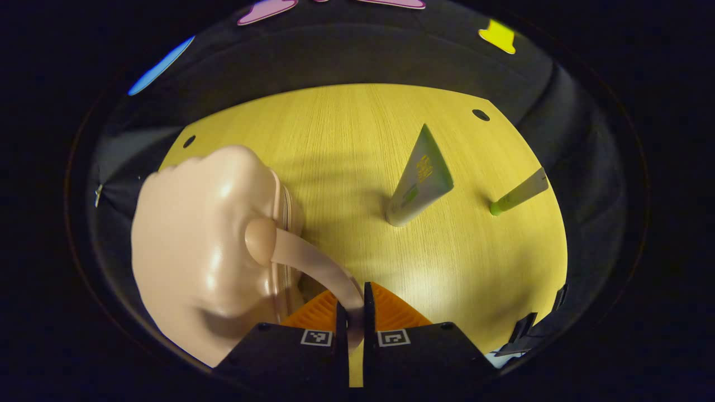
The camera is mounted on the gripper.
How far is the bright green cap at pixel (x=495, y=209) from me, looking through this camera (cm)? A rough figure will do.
23 cm

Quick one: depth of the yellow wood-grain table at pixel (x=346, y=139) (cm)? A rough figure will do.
29 cm

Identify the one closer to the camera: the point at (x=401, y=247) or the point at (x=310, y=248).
the point at (x=310, y=248)

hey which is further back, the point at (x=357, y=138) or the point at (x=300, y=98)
the point at (x=300, y=98)

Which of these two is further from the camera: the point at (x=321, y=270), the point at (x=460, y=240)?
the point at (x=460, y=240)

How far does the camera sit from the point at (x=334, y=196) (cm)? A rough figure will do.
24 cm

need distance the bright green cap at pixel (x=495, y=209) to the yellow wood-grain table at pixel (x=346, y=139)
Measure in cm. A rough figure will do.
29 cm

